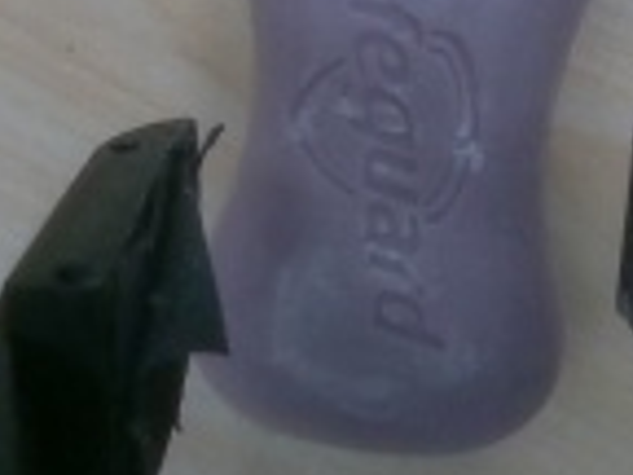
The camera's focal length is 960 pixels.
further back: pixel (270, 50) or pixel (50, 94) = pixel (50, 94)
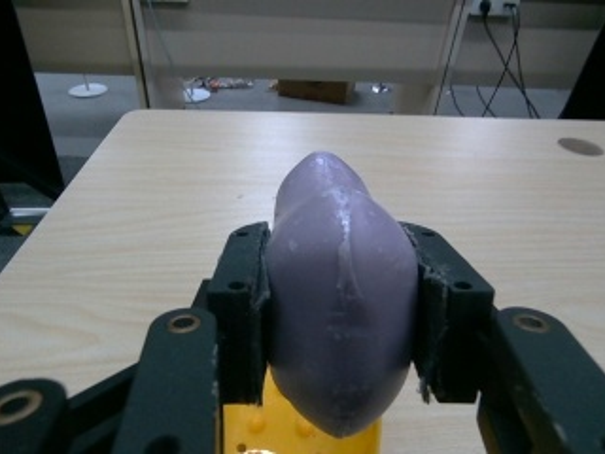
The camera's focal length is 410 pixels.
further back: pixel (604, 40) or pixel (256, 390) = pixel (604, 40)
